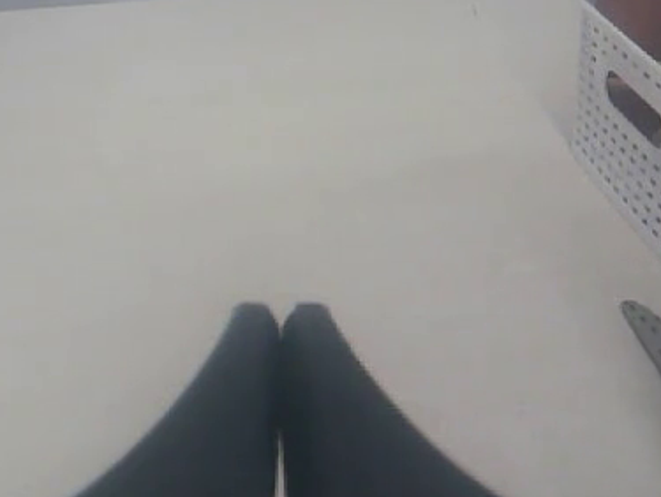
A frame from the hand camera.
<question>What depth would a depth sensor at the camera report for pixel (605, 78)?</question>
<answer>Depth: 426 mm.</answer>
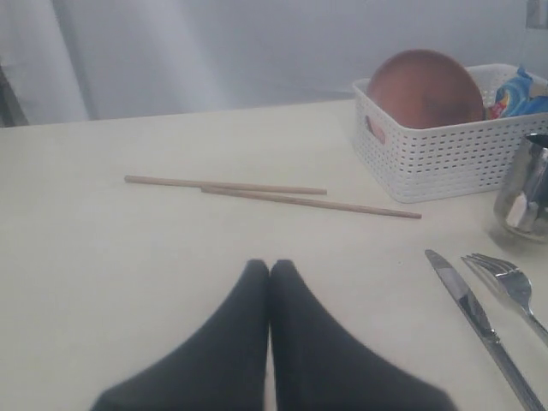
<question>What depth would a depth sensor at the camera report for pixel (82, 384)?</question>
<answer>Depth: 290 mm.</answer>
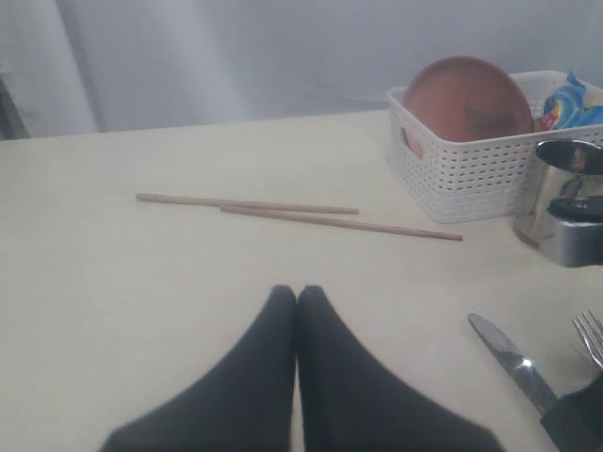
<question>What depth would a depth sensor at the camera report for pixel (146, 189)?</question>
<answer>Depth: 532 mm.</answer>
